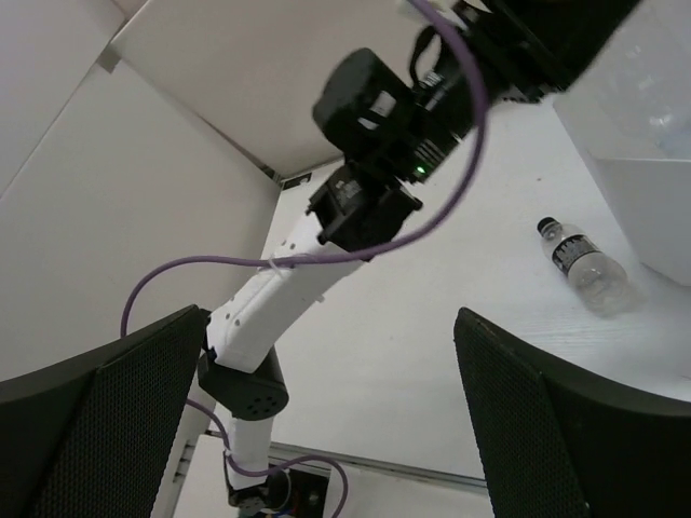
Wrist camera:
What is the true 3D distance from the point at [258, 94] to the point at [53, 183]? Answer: 47 centimetres
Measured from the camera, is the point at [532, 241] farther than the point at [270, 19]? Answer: Nope
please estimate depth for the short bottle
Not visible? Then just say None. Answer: 55 centimetres
